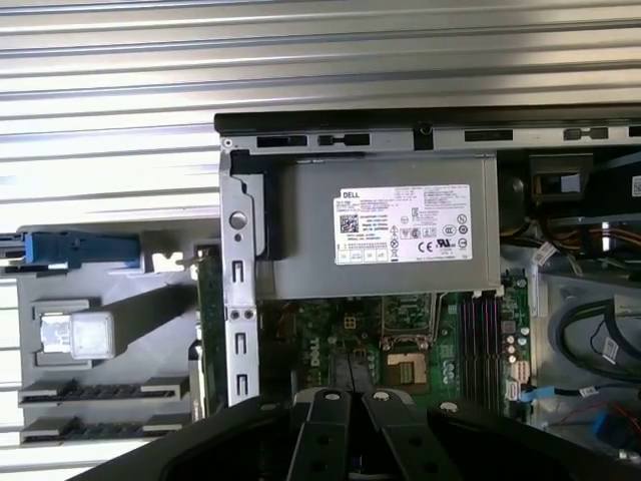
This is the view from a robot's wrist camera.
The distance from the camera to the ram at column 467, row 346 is 364 mm.
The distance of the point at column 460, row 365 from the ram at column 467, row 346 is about 20 mm.
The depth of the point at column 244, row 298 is 208 mm.
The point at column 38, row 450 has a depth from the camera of 380 mm.
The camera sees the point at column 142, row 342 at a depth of 370 mm.
